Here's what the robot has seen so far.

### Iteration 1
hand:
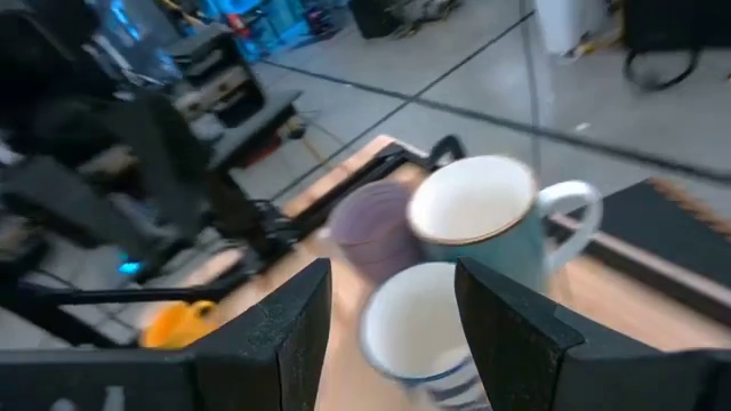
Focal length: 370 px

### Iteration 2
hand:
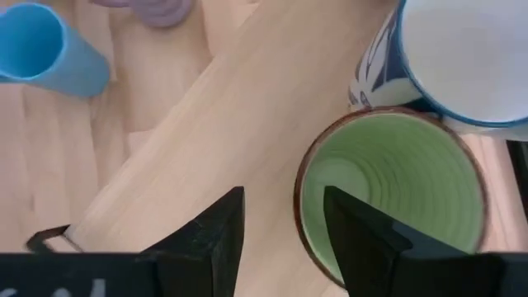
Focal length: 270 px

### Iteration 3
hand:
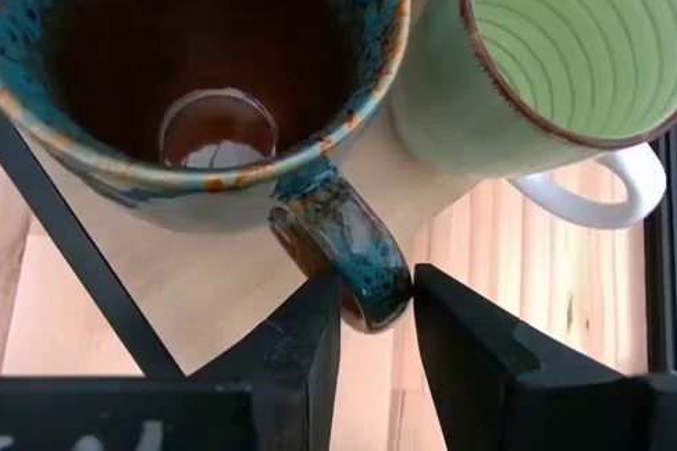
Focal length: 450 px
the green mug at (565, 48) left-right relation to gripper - Right
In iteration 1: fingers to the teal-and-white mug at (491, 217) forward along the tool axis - 13.7 cm
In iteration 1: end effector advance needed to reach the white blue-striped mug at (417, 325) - 9.9 cm
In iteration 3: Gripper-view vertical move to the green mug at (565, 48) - Up
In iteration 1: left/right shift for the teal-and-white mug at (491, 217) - Right by 7.7 cm
